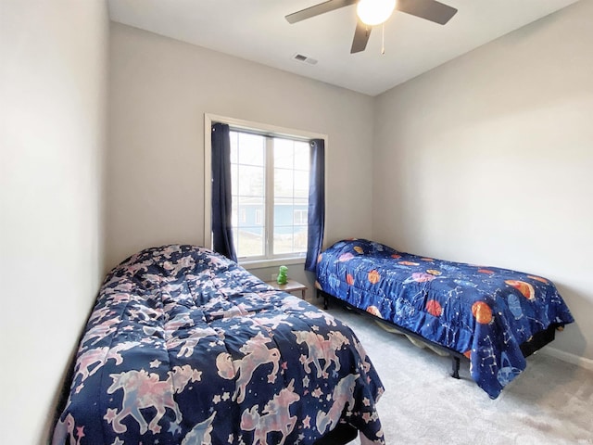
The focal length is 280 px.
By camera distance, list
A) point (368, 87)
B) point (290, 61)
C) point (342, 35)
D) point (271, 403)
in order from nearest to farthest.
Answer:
point (271, 403)
point (342, 35)
point (290, 61)
point (368, 87)

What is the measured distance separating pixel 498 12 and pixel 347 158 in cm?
200

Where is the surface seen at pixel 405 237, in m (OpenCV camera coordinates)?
(1.42, 0.20, 3.62)

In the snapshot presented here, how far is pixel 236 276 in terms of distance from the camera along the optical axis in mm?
2156

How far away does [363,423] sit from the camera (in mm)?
1247

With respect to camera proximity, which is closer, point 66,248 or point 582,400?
point 66,248

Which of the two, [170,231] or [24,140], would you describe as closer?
[24,140]

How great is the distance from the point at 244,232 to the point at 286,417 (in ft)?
7.48

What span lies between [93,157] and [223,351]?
1.45 metres

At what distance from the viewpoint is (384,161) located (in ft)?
12.8

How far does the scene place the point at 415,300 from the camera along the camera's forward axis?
2270 millimetres

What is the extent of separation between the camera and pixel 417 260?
310 cm

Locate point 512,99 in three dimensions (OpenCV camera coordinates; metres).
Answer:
(2.03, -1.15, 2.60)

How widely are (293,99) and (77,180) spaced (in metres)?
2.64

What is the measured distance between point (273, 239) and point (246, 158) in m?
1.01

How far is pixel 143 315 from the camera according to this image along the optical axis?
56.4 inches

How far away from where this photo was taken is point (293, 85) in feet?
11.0

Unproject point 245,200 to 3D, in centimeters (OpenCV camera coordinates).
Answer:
(-59, -25, 319)

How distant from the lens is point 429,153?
10.9 ft

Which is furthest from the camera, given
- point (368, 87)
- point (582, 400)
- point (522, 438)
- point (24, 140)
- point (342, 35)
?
point (368, 87)

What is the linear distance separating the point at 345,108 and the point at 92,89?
9.69 feet

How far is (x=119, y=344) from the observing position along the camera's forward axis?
43.4 inches

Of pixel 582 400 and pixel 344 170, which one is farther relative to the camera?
pixel 344 170
